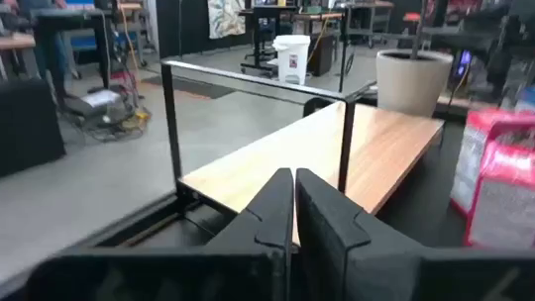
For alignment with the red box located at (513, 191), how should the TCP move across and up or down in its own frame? 232 mm to the right / 110 mm down
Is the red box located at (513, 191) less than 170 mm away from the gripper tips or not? no
